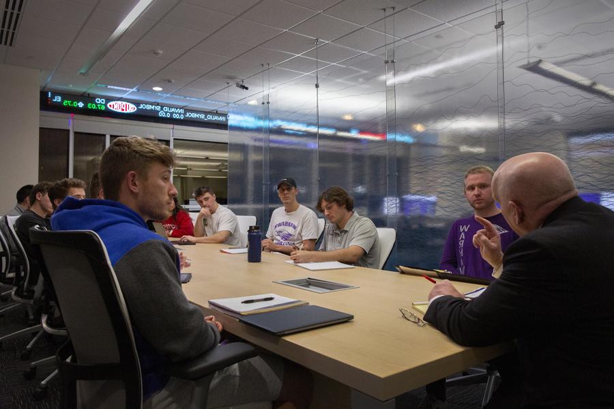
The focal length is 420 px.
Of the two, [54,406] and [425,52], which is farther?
[425,52]

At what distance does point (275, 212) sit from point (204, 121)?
17.5ft

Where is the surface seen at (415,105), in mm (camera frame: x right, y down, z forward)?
(1107, -1009, 4320)

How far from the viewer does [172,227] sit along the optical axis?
490 cm

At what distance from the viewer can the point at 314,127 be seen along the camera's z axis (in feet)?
18.8

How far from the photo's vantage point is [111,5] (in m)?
4.19

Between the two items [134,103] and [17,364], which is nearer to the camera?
[17,364]

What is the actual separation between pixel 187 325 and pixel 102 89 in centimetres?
740

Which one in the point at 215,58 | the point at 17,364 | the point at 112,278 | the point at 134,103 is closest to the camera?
the point at 112,278

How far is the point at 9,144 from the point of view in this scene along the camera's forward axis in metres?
6.05

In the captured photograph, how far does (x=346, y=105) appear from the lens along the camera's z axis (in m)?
5.23

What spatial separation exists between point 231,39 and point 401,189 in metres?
2.70

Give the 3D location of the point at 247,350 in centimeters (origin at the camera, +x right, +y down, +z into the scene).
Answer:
(-16, 40, 115)

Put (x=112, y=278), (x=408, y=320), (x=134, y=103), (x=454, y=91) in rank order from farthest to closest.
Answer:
(x=134, y=103), (x=454, y=91), (x=408, y=320), (x=112, y=278)

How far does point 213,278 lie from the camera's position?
2145mm

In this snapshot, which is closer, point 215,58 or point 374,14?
point 374,14

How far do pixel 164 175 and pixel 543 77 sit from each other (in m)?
3.15

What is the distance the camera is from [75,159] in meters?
8.05

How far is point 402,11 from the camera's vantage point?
169 inches

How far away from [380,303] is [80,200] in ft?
3.54

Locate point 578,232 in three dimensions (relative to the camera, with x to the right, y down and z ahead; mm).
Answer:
(668, 68, 1037)

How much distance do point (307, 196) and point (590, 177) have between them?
3.43 meters

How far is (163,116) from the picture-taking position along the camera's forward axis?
8.26m
